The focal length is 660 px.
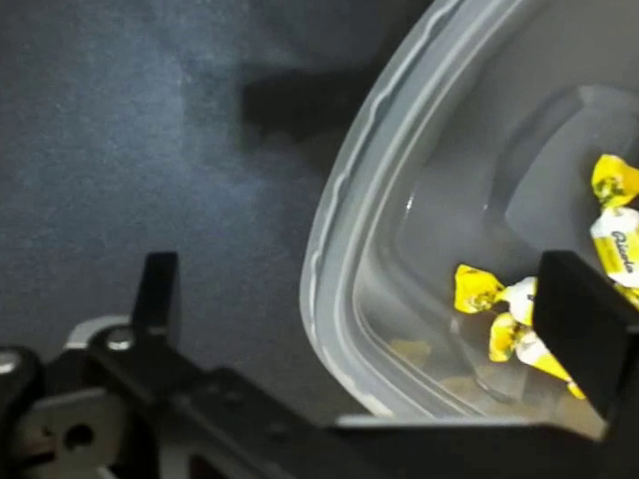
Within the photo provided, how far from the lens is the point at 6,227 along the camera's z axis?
24.6 centimetres

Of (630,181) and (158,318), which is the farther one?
(630,181)

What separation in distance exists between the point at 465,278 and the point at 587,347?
0.105 metres

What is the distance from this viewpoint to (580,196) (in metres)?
0.242

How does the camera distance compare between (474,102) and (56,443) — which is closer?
(56,443)

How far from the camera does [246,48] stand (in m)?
0.224

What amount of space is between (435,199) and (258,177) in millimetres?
64

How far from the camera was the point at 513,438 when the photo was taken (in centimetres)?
9.9

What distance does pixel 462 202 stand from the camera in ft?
0.798

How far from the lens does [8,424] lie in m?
0.090

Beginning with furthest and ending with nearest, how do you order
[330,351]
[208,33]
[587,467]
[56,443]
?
[330,351] → [208,33] → [56,443] → [587,467]

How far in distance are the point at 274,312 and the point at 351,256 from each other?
38 millimetres

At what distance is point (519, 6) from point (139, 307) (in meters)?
0.165

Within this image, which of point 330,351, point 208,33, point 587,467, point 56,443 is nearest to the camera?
point 587,467

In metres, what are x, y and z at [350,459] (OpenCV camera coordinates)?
(0.003, 0.026, 0.080)

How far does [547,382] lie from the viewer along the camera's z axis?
10.47 inches

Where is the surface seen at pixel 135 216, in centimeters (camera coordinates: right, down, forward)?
(-7.0, -0.9, 24.4)

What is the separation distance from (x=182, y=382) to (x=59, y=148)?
0.167 metres

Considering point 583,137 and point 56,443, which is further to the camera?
point 583,137

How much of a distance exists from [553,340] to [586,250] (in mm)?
99

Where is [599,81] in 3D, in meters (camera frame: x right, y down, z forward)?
(0.092, -0.053, 0.230)

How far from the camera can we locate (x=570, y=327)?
0.504ft

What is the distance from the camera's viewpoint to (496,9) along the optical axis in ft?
0.732
